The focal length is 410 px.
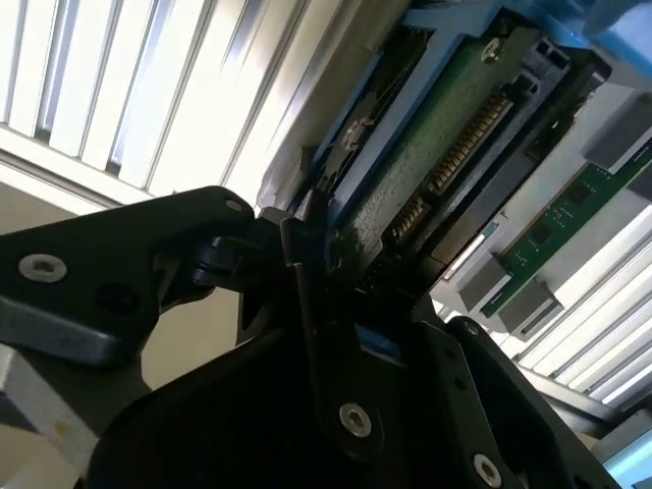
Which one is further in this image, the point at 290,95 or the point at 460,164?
the point at 290,95

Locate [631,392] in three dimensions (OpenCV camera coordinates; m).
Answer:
(0.256, 0.125, 0.333)

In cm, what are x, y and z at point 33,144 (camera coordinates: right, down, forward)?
(-17.2, -5.8, 23.6)

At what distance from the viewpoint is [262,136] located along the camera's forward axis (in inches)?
9.05

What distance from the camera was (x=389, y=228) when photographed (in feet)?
0.347

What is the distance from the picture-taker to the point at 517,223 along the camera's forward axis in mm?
245

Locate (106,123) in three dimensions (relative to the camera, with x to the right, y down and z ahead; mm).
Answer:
(-125, -68, 229)

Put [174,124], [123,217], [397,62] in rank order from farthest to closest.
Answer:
[174,124] → [397,62] → [123,217]

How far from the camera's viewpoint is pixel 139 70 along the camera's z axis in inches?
8.42

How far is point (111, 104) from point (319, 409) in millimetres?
224

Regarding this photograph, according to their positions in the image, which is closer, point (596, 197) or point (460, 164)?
point (460, 164)

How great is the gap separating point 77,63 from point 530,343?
1.151 ft

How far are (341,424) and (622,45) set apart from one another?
81 millimetres

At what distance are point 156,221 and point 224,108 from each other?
149mm

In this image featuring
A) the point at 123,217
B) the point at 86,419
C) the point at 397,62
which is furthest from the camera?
the point at 397,62

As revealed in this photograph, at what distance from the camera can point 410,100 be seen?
0.114 metres

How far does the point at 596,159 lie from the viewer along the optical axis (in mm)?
216

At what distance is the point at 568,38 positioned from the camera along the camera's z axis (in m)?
0.085

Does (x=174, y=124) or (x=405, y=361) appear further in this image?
(x=174, y=124)

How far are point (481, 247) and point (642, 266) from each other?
0.117 m

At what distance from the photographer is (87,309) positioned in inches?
2.60

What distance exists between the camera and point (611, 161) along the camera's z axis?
0.687 ft

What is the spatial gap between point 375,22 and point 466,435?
15.4 centimetres
